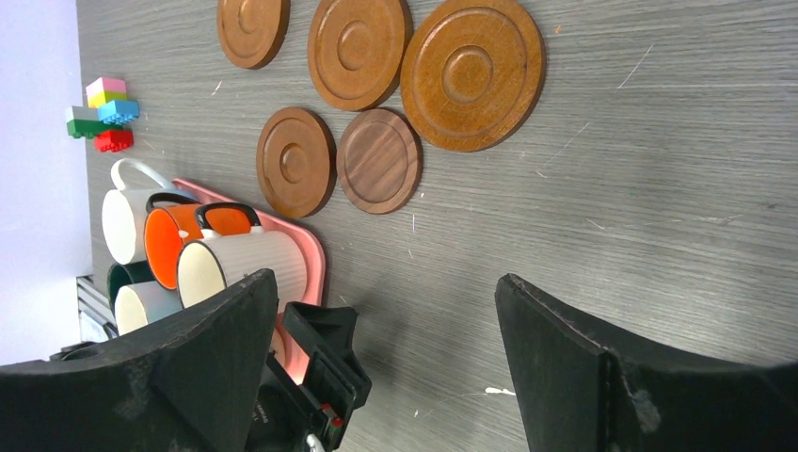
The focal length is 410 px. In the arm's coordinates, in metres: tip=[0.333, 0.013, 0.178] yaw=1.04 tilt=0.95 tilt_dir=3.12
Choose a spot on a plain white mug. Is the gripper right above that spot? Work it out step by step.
Plain white mug: pixel (220, 258)
Spot straight below the gripper: (523, 240)
Gap right in the picture ≈ -0.230 m
Gap up in the picture ≈ -0.021 m
Picture right, in the arm's axes = (cos(yaw), sin(yaw)) = (cos(1.04), sin(1.04)) = (0.506, 0.862)
Picture up, in the arm's axes = (-sin(yaw), cos(yaw)) = (-0.862, 0.506)
Move = gap right × picture right + gap up × picture up = -0.230 × (0.506, 0.862) + (-0.021) × (-0.862, 0.506) = (-0.098, -0.209) m
Target = tip + move = (0.333, 0.013) + (-0.098, -0.209) = (0.235, -0.196) m
Distance to move = √((-0.098)² + (-0.209)²) = 0.231 m
Lined up (within 0.02 m)? 0.231 ≥ 0.02, so no
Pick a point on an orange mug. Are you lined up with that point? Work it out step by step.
Orange mug: pixel (170, 226)
Spot straight below the gripper: (523, 240)
Gap right in the picture ≈ -0.330 m
Gap up in the picture ≈ 0.002 m
Picture right, in the arm's axes = (cos(yaw), sin(yaw)) = (cos(1.04), sin(1.04)) = (0.506, 0.862)
Picture up, in the arm's axes = (-sin(yaw), cos(yaw)) = (-0.862, 0.506)
Move = gap right × picture right + gap up × picture up = -0.330 × (0.506, 0.862) + 0.002 × (-0.862, 0.506) = (-0.169, -0.283) m
Target = tip + move = (0.333, 0.013) + (-0.169, -0.283) = (0.164, -0.270) m
Distance to move = √((-0.169)² + (-0.283)²) = 0.330 m
Lined up (within 0.02 m)? 0.330 ≥ 0.02, so no
